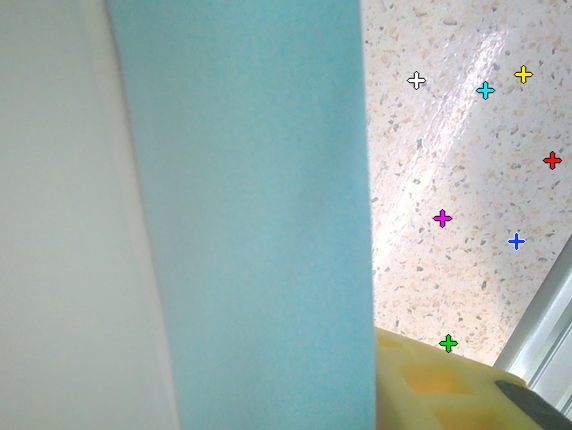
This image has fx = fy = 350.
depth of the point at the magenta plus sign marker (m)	0.177
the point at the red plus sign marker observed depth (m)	0.172
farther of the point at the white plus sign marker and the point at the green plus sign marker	point at the green plus sign marker
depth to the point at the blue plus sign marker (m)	0.182
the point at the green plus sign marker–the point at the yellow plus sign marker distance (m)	0.144
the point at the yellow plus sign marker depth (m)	0.161
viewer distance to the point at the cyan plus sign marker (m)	0.162
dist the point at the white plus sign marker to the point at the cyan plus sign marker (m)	0.034
